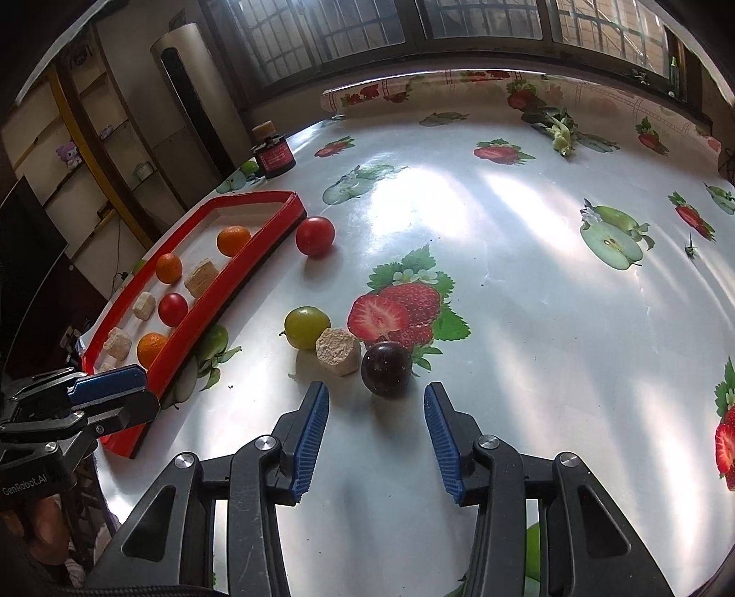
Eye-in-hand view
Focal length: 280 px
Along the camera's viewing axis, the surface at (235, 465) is seven centimetres out.
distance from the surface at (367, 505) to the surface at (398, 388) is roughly six centimetres
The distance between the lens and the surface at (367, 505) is eleven centimetres.
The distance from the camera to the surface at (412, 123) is forty-one centimetres.
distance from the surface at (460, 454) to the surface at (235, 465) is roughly seven centimetres
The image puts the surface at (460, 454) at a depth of seven centimetres.
